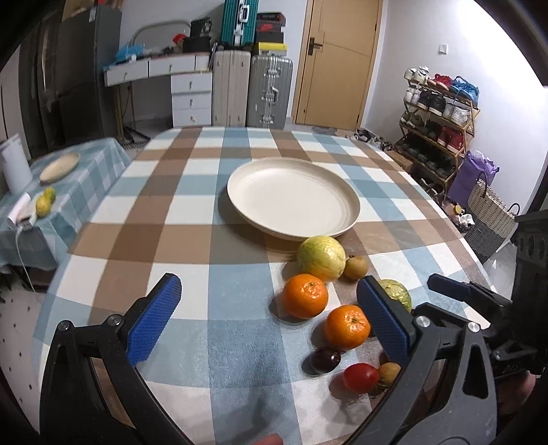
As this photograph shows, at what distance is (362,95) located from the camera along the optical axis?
2235 mm

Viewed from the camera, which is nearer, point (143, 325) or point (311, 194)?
point (143, 325)

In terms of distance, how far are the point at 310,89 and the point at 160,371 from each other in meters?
2.619

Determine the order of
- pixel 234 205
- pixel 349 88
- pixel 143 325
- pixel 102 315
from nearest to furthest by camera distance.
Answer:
1. pixel 143 325
2. pixel 102 315
3. pixel 234 205
4. pixel 349 88

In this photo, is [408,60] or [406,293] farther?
[408,60]

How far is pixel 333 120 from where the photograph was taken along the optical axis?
244.0 centimetres

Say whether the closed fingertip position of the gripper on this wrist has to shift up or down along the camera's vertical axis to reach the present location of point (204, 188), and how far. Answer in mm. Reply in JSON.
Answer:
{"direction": "up", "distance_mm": 76}

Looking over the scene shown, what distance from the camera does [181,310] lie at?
0.572ft

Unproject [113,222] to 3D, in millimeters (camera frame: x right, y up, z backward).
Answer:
(-226, -12, -246)

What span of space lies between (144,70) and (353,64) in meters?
2.273

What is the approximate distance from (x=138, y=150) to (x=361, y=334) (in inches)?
74.30

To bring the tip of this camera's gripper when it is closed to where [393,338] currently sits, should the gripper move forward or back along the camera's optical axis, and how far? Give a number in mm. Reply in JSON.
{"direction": "back", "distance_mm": 66}

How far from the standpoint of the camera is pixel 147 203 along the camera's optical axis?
0.938ft

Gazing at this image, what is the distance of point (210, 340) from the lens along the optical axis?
15.7 centimetres

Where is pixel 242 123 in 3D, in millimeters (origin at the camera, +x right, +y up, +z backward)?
(-230, 816, -1759)

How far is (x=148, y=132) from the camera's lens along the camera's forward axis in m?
1.779

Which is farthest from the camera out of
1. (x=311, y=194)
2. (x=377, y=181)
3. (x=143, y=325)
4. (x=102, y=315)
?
(x=377, y=181)

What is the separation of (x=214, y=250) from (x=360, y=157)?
465mm

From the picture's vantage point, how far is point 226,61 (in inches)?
53.32

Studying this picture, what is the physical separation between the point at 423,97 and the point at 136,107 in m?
2.779

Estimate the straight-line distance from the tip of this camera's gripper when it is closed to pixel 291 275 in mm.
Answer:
101

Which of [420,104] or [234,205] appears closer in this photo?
[234,205]

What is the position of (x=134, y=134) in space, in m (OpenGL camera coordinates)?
(-1.377, 0.819, -1.743)

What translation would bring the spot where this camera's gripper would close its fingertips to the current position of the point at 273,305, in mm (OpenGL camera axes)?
(6, -54, -63)

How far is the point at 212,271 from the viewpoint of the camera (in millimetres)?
215

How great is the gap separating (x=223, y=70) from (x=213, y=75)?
0.312ft

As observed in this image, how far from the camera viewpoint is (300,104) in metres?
2.236
